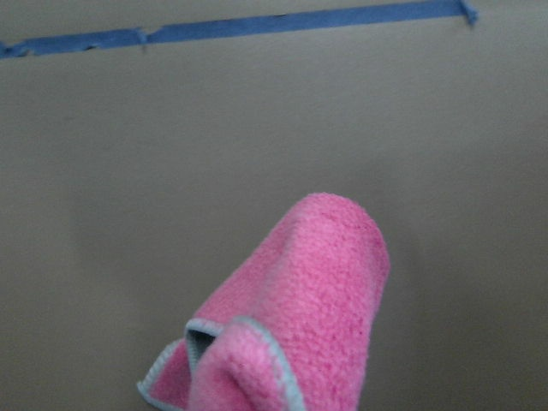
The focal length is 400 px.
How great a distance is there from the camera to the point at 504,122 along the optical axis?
220 millimetres

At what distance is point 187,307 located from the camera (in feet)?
0.731

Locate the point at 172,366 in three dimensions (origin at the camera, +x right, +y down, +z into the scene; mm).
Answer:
(-48, 76, 187)

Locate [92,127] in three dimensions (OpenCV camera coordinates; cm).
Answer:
(-10.3, -4.3, 22.2)

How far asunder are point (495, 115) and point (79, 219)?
0.240 m

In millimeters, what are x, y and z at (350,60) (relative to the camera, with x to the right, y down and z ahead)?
(42, -80, 221)

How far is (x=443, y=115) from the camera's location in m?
0.221

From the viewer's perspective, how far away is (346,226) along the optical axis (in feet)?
0.544

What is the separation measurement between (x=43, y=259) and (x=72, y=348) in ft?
0.174

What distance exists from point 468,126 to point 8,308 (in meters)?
0.278

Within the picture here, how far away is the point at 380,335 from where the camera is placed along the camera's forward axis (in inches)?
8.75

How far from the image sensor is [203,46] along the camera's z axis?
0.222 m

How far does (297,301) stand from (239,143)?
11.3cm

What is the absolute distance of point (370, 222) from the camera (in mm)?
179

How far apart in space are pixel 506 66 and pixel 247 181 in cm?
15.8

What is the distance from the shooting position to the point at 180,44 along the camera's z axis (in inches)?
8.73

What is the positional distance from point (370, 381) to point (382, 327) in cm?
3.1

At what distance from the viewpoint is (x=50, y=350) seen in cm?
22.3
